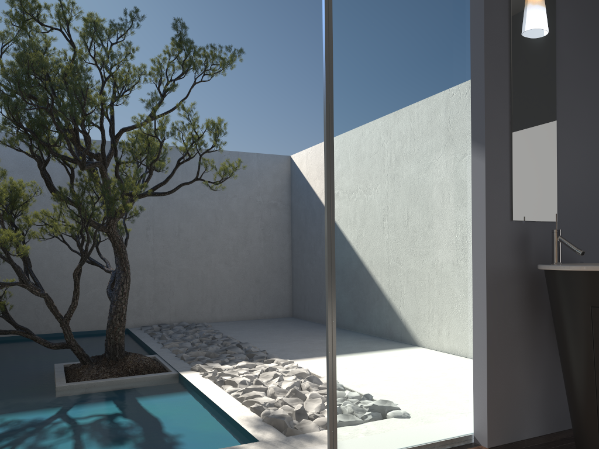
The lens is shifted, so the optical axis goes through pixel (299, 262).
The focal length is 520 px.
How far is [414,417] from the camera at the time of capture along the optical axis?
2.68 m

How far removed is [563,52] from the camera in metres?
2.99

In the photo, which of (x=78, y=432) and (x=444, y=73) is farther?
(x=78, y=432)

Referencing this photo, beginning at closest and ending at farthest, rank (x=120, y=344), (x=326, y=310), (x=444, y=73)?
1. (x=326, y=310)
2. (x=444, y=73)
3. (x=120, y=344)

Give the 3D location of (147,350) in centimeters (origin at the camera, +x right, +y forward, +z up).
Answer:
(-178, 607, -104)

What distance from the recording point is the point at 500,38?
2.77m

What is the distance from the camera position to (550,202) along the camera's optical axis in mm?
2934

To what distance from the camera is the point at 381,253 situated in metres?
2.58

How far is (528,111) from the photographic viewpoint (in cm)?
285

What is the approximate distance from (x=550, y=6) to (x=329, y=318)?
219 cm

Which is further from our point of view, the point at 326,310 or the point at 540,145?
the point at 540,145

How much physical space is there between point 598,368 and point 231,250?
6.51 metres

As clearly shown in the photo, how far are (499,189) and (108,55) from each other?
11.2 feet

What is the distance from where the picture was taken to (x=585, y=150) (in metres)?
3.08

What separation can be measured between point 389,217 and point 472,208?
0.54 metres

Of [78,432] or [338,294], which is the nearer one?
[338,294]

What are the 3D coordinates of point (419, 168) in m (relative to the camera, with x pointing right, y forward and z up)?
(0.62, 2.68, 0.49)

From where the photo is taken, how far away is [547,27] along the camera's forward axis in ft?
9.34

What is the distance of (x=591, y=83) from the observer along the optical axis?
3.10 m

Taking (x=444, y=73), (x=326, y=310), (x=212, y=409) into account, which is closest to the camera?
(x=326, y=310)

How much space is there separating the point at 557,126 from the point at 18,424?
383 cm

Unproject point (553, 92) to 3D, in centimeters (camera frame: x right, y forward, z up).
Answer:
(144, 294, 97)

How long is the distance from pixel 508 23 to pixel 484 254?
4.14ft
